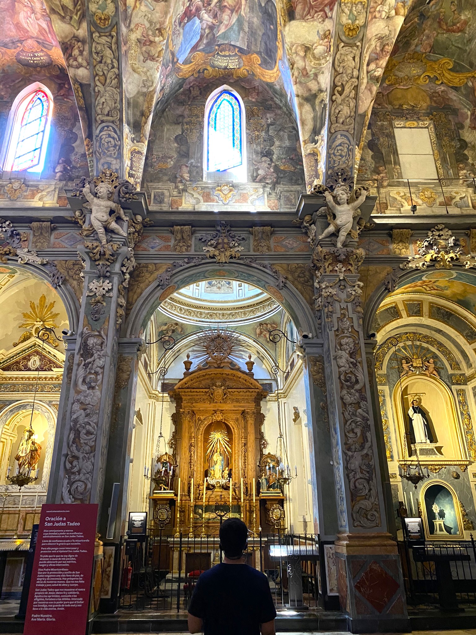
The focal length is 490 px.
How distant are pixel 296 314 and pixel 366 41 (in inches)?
215

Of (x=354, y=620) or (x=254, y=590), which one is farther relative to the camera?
(x=354, y=620)

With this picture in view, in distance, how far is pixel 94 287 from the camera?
8797 mm

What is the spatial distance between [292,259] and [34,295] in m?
7.32

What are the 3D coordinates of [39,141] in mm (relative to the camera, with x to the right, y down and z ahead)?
(-4569, -4048, 11258)

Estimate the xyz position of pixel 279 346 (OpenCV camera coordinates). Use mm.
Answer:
(1434, 979, 16703)

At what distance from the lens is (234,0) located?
34.6ft

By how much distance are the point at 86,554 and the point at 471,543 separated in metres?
8.90

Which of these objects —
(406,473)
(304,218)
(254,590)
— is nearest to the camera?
(254,590)

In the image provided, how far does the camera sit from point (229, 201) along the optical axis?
10781mm

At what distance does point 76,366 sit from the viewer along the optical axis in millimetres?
8258

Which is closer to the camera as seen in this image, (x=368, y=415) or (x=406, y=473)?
(x=368, y=415)

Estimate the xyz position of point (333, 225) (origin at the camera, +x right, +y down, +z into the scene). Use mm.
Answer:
(1805, -1747, 9266)

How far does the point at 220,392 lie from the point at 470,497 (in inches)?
307

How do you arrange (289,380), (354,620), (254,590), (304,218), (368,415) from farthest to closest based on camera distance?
(289,380), (304,218), (368,415), (354,620), (254,590)

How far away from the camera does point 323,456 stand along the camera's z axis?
8.48m

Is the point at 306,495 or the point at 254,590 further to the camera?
the point at 306,495

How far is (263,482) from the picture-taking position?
15.2m

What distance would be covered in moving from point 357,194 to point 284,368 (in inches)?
309

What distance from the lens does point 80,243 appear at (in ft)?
31.9

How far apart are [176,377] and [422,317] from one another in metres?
8.40

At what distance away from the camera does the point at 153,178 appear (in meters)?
11.0

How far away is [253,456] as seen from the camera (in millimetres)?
15562
